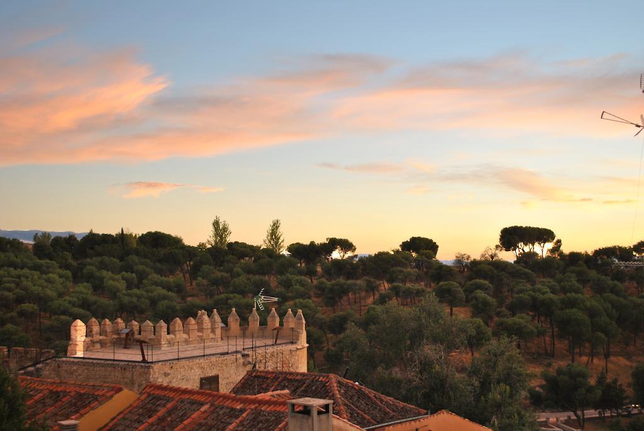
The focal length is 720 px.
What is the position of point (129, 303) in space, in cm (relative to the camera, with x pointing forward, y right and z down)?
(5700, -1536, 702)

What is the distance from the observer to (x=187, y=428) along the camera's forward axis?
707 inches

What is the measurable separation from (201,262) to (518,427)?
5557 cm

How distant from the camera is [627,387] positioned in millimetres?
49875

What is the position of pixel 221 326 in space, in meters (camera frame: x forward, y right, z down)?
(28.47, -4.02, 4.41)

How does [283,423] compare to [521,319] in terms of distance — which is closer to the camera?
[283,423]

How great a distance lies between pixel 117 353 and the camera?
81.6 ft

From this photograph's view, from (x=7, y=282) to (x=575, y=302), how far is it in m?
46.8

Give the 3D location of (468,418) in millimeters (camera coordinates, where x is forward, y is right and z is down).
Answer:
(29141, 5958, 8252)

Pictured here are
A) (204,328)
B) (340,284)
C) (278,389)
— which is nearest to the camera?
(278,389)

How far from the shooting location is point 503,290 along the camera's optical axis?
7238 centimetres

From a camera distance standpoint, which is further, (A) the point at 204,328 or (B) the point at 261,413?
(A) the point at 204,328

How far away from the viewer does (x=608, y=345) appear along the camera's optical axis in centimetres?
5747

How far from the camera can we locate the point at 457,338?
3759 cm

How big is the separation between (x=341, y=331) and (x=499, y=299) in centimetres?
1888

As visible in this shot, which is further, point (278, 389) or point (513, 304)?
point (513, 304)

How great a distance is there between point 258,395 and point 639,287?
64.1m

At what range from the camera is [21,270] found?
62625mm

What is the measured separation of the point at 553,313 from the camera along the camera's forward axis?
2345 inches

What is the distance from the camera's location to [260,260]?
77.1 metres

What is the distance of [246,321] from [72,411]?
113 ft

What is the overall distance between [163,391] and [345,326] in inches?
1423

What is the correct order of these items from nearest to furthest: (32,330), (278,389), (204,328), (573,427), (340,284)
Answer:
1. (278,389)
2. (204,328)
3. (573,427)
4. (32,330)
5. (340,284)
